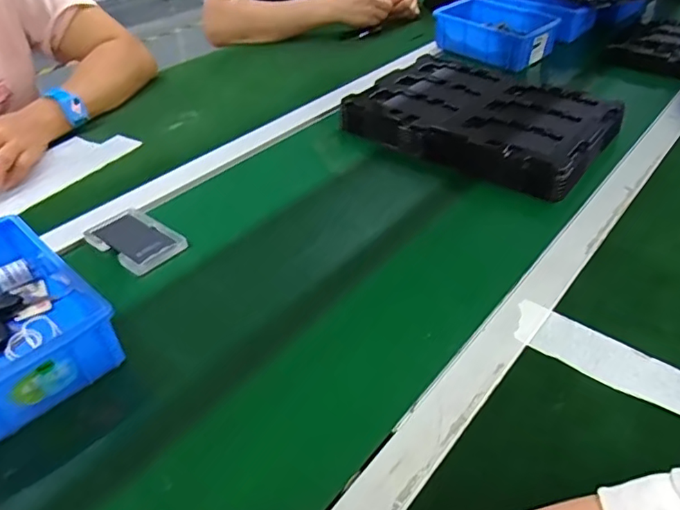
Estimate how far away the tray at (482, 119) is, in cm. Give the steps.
Endpoints: (345, 98), (590, 163)
True size ≈ 35.2 cm
Size in pixels = √((590 - 345)² + (163 - 98)²) = 253 px
Focal length ≈ 550 px
Distance = focal length × true size / size in pixels = 550 × 35.2 / 253 = 76.5 cm
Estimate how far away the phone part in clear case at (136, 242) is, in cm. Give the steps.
Endpoints: (84, 233), (188, 246)
True size ≈ 11.0 cm
Size in pixels = √((188 - 84)² + (246 - 233)²) = 105 px
Distance = focal length × true size / size in pixels = 550 × 11.0 / 105 = 57.6 cm
